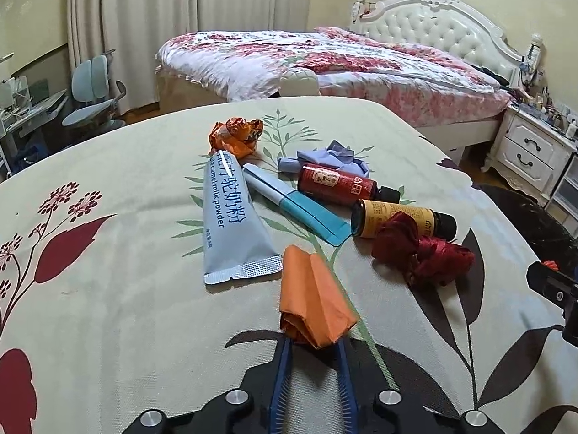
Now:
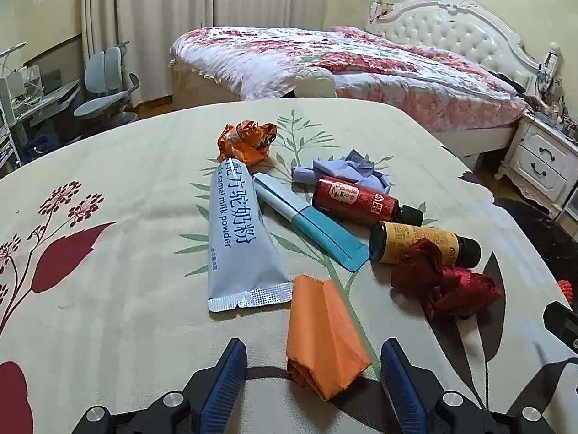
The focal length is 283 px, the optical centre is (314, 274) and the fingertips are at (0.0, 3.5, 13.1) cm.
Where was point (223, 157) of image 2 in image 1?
[214, 151]
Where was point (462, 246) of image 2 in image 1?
[438, 221]
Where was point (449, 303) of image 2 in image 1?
[427, 270]
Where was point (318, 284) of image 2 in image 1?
[305, 255]
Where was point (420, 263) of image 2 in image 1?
[396, 234]
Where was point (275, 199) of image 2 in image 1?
[263, 186]
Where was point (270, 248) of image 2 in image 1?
[260, 227]
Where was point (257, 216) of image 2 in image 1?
[247, 200]
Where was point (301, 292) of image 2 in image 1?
[291, 260]
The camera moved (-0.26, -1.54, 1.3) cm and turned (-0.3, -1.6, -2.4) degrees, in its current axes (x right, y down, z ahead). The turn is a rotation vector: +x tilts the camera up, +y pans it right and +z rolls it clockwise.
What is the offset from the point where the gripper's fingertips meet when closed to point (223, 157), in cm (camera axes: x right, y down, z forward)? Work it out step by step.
In image 1: (214, 151)
Lens distortion: too large to triangulate
Estimated depth ≈ 19.3 cm
Right of the camera ≈ -6.9 cm
Down from the camera ≈ -8.8 cm
Offset = (right, down, depth) - fingertips = (-6.9, -8.8, 19.3) - (0.0, 3.5, 13.1) = (-6.9, -12.3, 6.2) cm
Would closing now pinch that exact spot? no
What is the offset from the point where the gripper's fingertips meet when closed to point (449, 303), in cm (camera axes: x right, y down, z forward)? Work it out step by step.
In image 1: (427, 270)
Lens distortion: too large to triangulate
Estimated depth ≈ 13.4 cm
Right of the camera ≈ 7.0 cm
Down from the camera ≈ 1.5 cm
Offset = (right, down, depth) - fingertips = (7.0, 1.5, 13.4) - (0.0, 3.5, 13.1) = (7.0, -2.0, 0.3) cm
Would closing now pinch that exact spot? no
